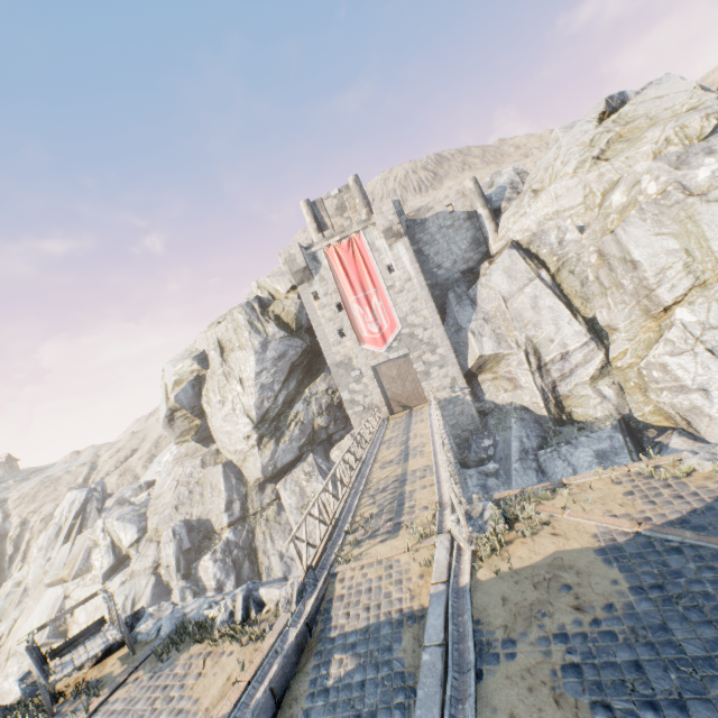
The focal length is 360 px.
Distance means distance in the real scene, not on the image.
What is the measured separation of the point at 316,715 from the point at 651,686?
5123 millimetres

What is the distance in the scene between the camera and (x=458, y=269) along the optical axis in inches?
1121

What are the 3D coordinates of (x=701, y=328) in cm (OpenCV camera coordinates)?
(1524, -137, 1596)

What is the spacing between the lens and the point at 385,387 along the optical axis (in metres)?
27.2

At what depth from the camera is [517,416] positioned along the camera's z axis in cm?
2339

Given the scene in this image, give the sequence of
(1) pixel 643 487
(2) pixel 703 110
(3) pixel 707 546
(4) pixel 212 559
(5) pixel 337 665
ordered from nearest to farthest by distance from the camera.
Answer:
1. (3) pixel 707 546
2. (5) pixel 337 665
3. (1) pixel 643 487
4. (2) pixel 703 110
5. (4) pixel 212 559

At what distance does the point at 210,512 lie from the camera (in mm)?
28719

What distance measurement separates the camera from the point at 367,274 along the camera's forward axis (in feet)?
86.9

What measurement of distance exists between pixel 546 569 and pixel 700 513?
9.63ft

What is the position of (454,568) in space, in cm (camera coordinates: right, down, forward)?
(201, 439, 754)

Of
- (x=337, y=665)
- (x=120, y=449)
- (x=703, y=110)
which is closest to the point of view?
(x=337, y=665)

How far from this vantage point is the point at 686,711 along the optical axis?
392 centimetres

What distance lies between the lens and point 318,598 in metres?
8.46

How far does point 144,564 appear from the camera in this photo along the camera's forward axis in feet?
90.0

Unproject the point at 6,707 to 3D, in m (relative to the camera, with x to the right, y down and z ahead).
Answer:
(-8.81, 8.70, 8.97)

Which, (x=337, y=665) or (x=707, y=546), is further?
(x=337, y=665)

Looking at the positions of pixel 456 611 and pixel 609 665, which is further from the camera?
pixel 456 611

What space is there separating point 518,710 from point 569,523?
4.05 m

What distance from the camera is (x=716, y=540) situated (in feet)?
19.0

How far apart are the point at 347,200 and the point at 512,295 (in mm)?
16619

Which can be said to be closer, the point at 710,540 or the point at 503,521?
the point at 710,540

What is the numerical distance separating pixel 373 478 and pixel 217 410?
20422 millimetres

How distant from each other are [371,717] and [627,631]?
4137 millimetres
